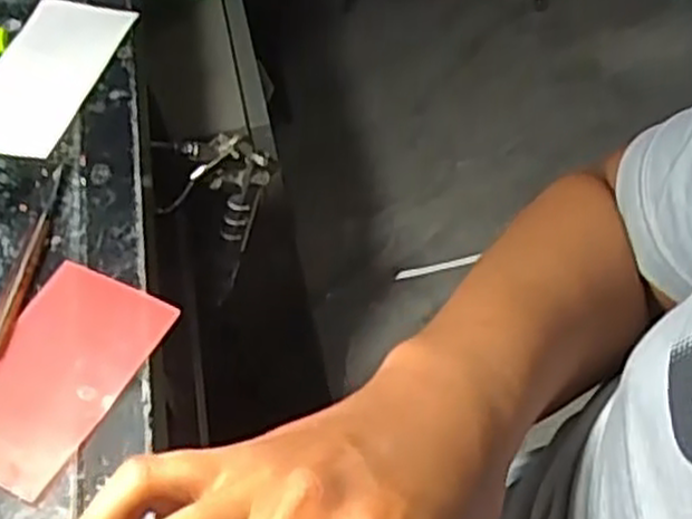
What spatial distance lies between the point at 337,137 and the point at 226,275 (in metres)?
0.81

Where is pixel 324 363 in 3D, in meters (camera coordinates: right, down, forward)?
(-0.033, 0.158, 1.320)

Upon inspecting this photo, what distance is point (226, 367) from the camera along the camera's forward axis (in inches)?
49.53

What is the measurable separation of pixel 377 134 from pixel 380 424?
49.17 inches

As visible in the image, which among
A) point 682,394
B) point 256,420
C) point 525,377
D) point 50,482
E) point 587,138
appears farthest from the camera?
point 587,138

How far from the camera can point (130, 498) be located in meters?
0.26

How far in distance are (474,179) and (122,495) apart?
1.26m

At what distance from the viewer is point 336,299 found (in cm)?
129.2

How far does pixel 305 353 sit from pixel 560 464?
951 millimetres

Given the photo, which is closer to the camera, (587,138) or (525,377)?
(525,377)

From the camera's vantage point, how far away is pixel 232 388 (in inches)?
50.60

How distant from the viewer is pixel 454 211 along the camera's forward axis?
4.735ft

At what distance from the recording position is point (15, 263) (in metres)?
0.47

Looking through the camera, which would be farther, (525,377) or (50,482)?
(50,482)

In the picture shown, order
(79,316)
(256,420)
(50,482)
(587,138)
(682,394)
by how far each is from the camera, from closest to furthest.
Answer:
(682,394), (50,482), (79,316), (256,420), (587,138)

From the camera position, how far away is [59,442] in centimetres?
41.0

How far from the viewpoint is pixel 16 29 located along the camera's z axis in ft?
1.99

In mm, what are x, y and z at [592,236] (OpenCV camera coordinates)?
(119, -11, 419)

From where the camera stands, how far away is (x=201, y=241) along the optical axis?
27.24 inches

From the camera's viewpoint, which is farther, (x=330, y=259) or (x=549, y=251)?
(x=330, y=259)

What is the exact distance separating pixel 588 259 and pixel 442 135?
1.10m

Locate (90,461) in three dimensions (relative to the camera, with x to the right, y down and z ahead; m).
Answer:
(-0.120, 0.095, 0.407)

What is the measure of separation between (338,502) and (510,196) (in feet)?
4.27
